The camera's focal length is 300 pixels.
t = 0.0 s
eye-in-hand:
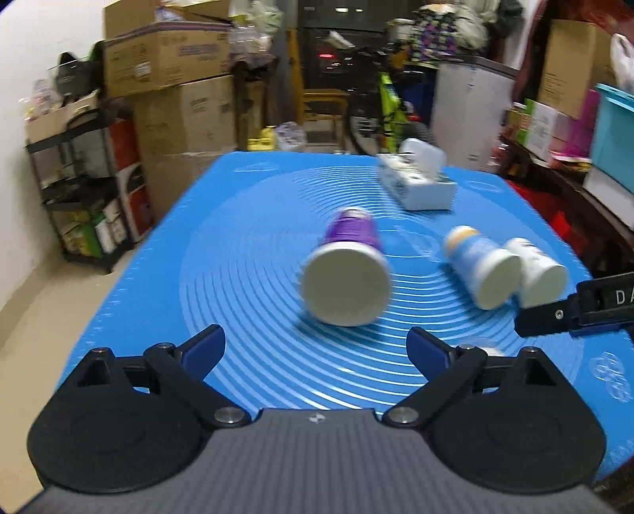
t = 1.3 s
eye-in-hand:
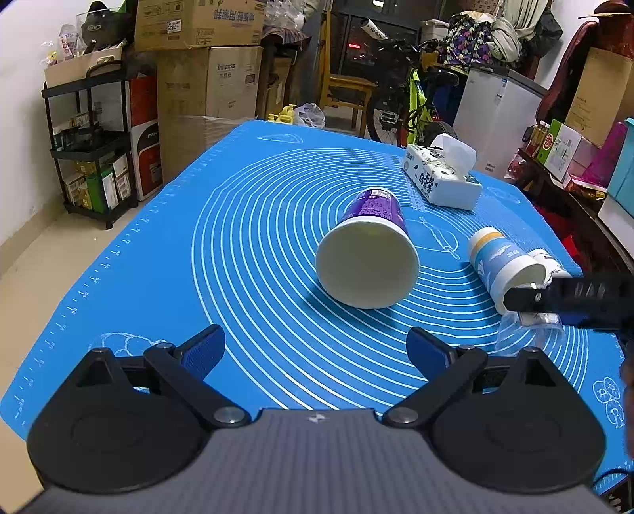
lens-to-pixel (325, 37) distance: 1.554 metres
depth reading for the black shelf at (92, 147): 0.742 metres
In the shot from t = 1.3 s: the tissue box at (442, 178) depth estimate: 0.395 metres
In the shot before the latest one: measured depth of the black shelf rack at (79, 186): 0.727 metres
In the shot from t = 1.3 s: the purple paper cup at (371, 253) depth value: 0.219 metres
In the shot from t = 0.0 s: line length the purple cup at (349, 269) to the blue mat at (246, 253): 0.158 metres
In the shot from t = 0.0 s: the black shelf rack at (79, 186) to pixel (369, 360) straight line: 1.021 metres
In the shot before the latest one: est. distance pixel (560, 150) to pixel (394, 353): 1.079 metres
